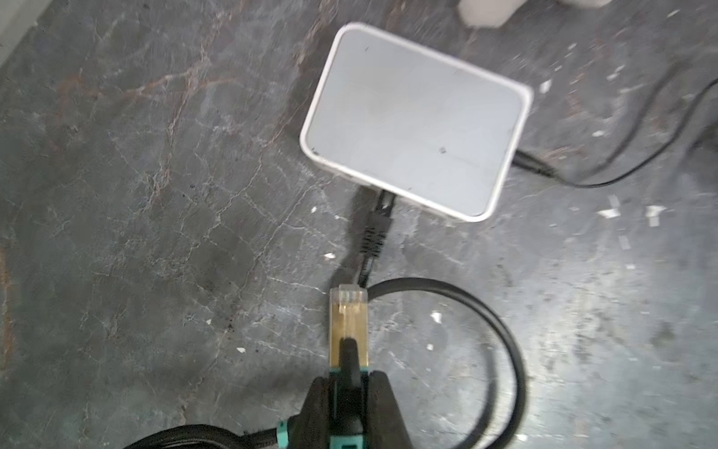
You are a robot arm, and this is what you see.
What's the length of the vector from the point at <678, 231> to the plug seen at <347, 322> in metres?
0.203
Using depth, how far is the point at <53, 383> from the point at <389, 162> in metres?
0.232
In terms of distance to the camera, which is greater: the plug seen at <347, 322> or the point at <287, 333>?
point at <287, 333>
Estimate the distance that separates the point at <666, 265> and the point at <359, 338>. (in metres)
0.192
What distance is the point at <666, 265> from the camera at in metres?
0.175
